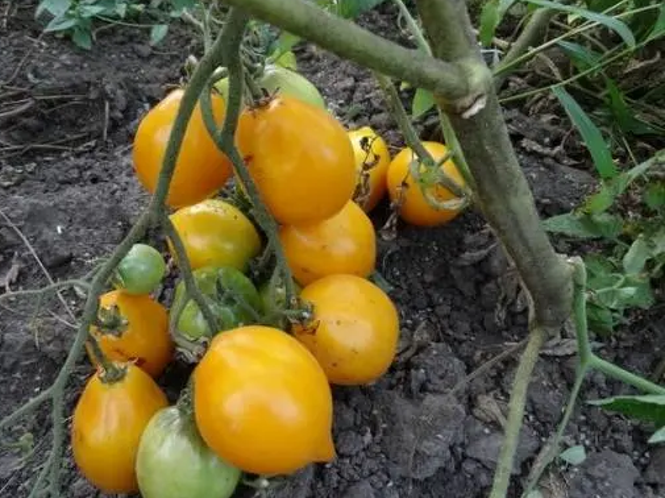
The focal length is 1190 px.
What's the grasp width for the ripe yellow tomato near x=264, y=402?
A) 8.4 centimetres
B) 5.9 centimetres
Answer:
B)
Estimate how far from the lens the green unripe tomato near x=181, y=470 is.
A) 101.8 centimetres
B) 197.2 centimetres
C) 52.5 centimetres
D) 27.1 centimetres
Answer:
C)
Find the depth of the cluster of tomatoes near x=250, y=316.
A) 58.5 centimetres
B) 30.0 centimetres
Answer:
A)
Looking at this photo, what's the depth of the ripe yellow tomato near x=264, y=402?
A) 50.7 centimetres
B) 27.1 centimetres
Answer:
A)
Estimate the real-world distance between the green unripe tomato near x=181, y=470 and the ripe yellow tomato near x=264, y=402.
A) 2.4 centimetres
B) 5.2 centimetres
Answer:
B)
